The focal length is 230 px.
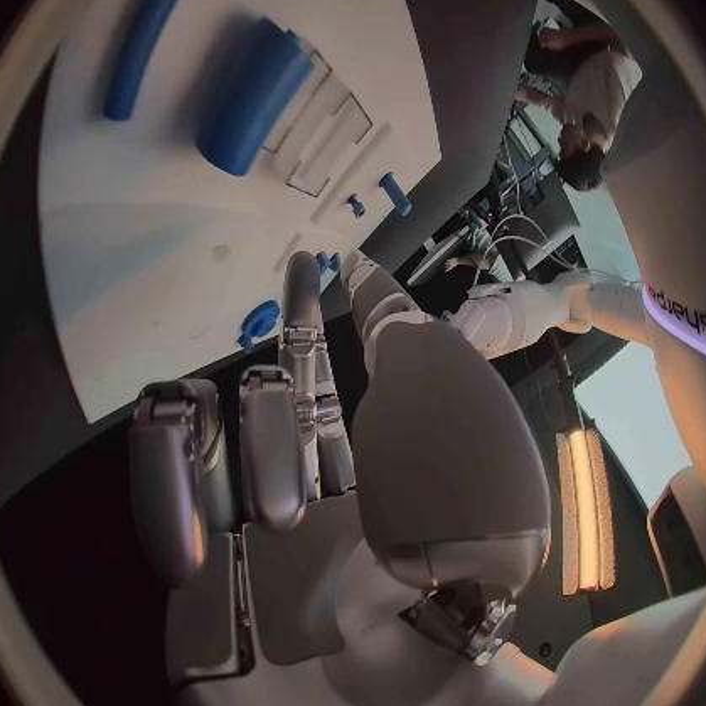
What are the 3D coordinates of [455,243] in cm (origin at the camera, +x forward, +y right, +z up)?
(168.9, 84.8, 73.5)

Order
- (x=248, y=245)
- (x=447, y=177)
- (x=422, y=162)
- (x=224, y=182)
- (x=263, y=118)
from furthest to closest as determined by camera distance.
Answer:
(x=447, y=177), (x=422, y=162), (x=248, y=245), (x=224, y=182), (x=263, y=118)

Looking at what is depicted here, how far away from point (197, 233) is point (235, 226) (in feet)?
0.10

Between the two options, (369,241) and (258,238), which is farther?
(369,241)

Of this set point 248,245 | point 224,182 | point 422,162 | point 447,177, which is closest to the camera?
point 224,182

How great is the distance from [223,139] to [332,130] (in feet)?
0.25

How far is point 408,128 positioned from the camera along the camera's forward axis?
0.623 feet

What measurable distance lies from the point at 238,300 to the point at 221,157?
0.587 feet

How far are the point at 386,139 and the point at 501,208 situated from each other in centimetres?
74.3

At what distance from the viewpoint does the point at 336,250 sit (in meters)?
0.31

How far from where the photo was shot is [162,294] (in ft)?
0.48

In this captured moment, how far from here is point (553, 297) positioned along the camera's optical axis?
374 mm

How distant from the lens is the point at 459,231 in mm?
1613

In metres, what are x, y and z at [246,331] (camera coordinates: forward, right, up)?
(0.298, -0.149, 0.025)

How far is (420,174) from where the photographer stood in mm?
291

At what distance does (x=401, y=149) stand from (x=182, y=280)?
24.3 cm

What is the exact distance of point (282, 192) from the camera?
0.547 ft

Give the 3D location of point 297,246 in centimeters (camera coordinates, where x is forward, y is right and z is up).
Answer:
(24.5, -6.3, 9.7)

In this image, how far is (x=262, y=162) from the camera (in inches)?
5.12

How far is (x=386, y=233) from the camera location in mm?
413

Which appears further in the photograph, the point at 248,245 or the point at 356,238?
the point at 356,238

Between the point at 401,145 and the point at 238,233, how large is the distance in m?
0.18
